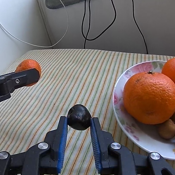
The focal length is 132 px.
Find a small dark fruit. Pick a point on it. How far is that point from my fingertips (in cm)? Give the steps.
Where the fingertips would meet: pixel (78, 123), depth ≈ 12.9 cm
Small dark fruit: pixel (79, 116), depth ≈ 11.5 cm
Ahead = object depth - fingertip depth = 11.5 - 12.9 = -1.4 cm
Right of the fingertips ≈ 0.1 cm
Down from the fingertips ≈ -1.1 cm
Straight-line distance = √(ahead² + right² + down²) = √((-1.4)² + 0.1² + (-1.1)²) = 1.8 cm
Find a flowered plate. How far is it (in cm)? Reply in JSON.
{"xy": [138, 141], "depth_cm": 12.0}
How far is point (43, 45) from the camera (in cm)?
53.5
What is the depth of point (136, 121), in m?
0.15
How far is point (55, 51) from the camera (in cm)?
38.7
